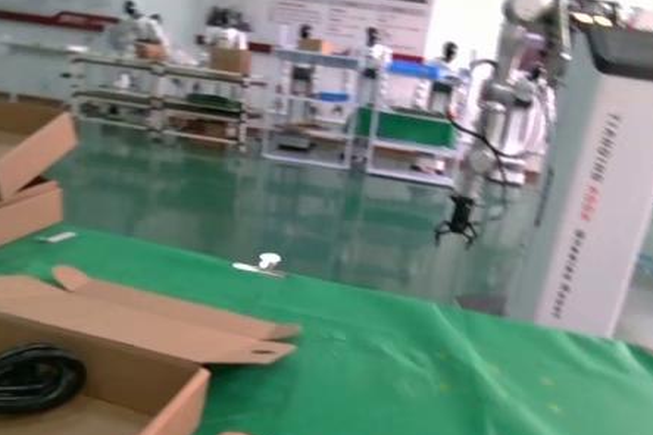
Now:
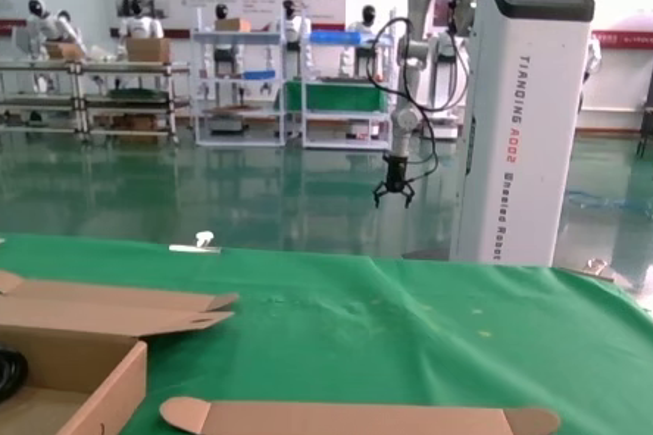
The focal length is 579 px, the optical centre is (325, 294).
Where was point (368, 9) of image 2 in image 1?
[450, 46]
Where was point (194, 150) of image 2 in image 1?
[259, 162]
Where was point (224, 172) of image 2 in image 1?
[285, 187]
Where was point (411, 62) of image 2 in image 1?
[493, 106]
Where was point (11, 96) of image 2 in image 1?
[94, 88]
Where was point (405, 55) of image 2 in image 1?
[487, 97]
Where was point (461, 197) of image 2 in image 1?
[526, 248]
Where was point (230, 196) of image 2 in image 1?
[287, 211]
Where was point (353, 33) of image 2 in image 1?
[432, 67]
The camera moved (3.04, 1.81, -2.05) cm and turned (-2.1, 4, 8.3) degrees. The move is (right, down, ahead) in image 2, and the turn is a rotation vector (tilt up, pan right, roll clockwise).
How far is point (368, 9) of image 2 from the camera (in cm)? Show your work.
Same point in image 1: (450, 46)
Lens distortion: small
Without the rotation = (450, 46) rotated by (2.1, -4, -8.3) degrees = (371, 11)
Parallax in x = 371 - 368 = 3 px, too small to triangulate
Estimated depth: about 488.6 cm
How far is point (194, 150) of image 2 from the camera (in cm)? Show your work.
Same point in image 1: (259, 162)
Lens distortion: small
Without the rotation = (259, 162) rotated by (2.1, -4, -8.3) degrees = (197, 152)
Parallax in x = 197 - 194 = 3 px, too small to triangulate
Estimated depth: about 510.7 cm
